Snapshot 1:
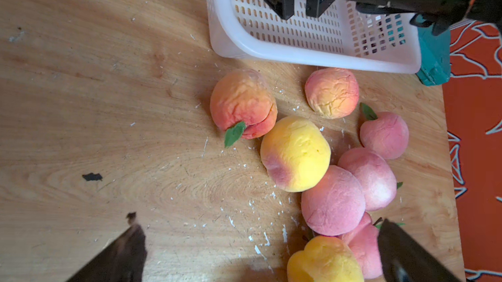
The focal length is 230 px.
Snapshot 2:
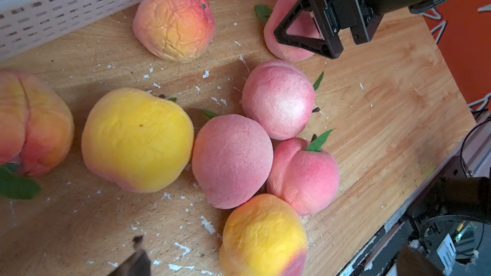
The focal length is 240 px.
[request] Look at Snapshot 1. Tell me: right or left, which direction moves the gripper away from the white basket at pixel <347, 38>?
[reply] Left
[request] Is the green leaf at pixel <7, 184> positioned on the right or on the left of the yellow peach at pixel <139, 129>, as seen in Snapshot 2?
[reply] Left
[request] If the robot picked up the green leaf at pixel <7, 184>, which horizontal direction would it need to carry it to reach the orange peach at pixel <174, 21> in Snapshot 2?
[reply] Right
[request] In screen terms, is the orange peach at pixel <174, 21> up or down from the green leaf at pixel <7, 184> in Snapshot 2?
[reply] Up
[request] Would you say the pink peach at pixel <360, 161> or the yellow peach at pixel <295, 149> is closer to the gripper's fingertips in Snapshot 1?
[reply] The yellow peach
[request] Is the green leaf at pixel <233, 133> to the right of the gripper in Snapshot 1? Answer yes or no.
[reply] No
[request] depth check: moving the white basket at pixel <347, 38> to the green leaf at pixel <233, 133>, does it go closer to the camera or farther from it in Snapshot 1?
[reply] Closer
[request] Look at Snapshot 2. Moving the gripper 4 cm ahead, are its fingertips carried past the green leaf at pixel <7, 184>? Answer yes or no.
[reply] No
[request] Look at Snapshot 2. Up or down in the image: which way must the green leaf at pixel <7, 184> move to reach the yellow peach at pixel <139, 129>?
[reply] Up
